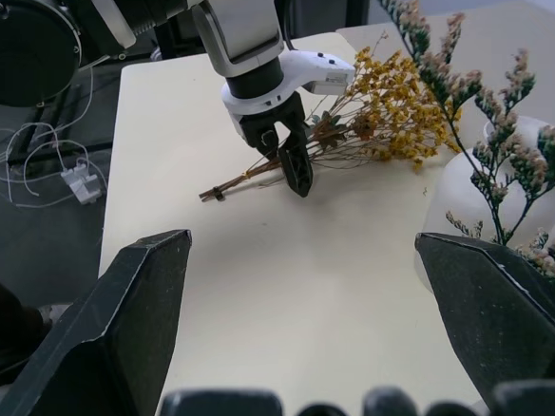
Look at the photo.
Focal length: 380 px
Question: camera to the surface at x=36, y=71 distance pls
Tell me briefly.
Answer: The surface at x=36, y=71 sits about 8.7 inches away.

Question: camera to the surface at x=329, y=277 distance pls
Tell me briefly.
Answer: The surface at x=329, y=277 sits about 13.2 inches away.

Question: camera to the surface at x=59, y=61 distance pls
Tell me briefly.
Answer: The surface at x=59, y=61 sits about 8.9 inches away.

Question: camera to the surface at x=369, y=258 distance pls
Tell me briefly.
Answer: The surface at x=369, y=258 sits about 13.7 inches away.

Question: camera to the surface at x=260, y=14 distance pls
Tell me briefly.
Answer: The surface at x=260, y=14 sits about 11.0 inches away.

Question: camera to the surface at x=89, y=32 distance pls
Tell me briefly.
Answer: The surface at x=89, y=32 sits about 9.4 inches away.

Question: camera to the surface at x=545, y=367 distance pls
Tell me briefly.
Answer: I'd say 2.4 inches.

